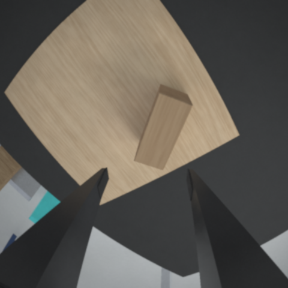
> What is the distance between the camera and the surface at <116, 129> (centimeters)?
29.8 centimeters
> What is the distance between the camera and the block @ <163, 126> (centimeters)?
22.3 centimeters
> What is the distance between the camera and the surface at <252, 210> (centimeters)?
35.6 centimeters
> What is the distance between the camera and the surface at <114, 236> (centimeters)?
43.7 centimeters
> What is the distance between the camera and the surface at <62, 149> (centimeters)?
32.8 centimeters
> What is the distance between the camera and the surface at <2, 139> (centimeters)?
34.0 centimeters
